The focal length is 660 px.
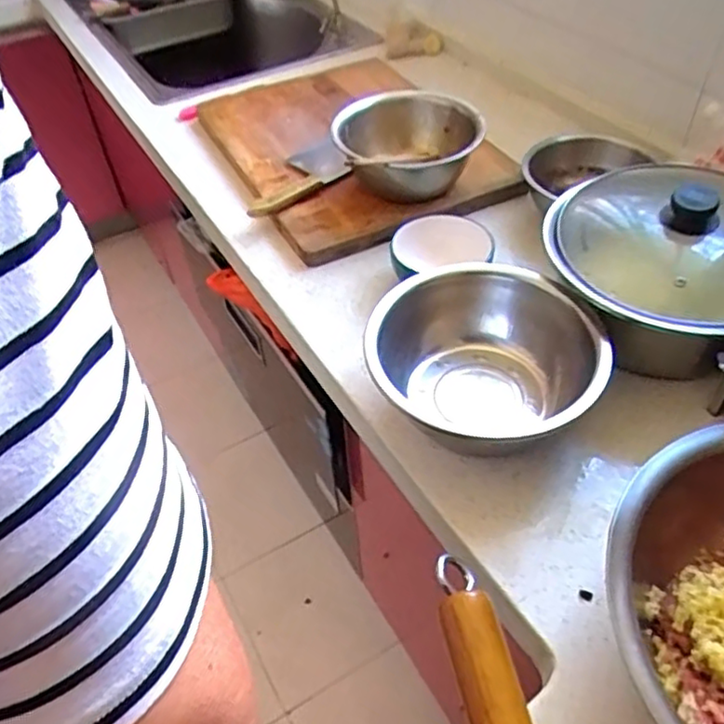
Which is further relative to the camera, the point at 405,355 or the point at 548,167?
the point at 548,167

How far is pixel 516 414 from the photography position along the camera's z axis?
69.3cm

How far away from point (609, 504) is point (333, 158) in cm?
56.1

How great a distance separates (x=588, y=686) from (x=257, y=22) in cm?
139.0

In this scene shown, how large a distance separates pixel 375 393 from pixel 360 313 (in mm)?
142

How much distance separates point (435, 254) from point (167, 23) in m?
1.220

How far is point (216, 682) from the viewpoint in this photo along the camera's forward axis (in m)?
0.214

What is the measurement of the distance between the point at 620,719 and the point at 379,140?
69.0 centimetres

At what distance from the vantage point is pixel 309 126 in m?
0.964

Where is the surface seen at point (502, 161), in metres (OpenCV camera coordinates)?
(0.186, -0.264, 0.865)

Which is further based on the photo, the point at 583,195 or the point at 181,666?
the point at 583,195

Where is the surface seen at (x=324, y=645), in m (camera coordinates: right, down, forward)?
(-0.071, 0.531, 1.232)

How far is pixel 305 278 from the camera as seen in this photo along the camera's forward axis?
0.800 metres

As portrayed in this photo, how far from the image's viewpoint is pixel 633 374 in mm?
675

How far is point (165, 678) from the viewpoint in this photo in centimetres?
19.6

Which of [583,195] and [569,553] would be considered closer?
[569,553]

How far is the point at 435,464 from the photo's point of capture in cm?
61.1

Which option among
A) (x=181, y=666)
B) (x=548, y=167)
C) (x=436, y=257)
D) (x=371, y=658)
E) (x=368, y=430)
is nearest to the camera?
(x=181, y=666)

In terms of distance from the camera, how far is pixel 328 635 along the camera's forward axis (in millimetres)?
1237

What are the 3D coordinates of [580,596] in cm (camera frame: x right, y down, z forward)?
(17.4, 18.8, 52.5)

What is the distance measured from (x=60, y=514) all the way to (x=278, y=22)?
139.1 cm

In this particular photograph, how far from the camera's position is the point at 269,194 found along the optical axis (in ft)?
2.757

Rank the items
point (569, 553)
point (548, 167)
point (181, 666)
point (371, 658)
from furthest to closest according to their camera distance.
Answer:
point (371, 658)
point (548, 167)
point (569, 553)
point (181, 666)
